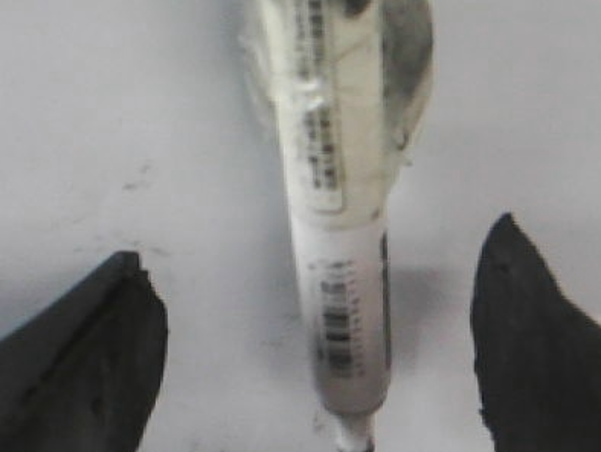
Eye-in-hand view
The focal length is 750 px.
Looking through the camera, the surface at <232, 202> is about 13.9 centimetres away.
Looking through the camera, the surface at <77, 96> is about 12.8 centimetres away.
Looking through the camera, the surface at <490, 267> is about 12.0 centimetres away.
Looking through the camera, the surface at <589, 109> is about 12.7 centimetres away.
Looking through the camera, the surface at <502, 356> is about 11.8 centimetres away.
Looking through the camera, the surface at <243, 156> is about 13.4 centimetres away.
